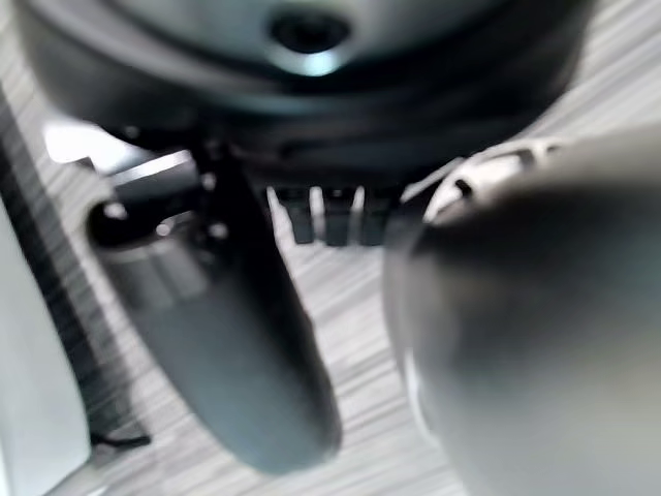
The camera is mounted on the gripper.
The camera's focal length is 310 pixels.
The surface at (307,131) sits 5.3cm from the camera.
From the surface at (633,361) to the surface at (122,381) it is 99.4cm.
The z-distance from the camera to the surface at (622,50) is 43.9cm.
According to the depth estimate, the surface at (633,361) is 8.0cm from the camera.
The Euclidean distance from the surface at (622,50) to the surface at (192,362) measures 66.9cm.
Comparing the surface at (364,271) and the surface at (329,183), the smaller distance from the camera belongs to the surface at (329,183).
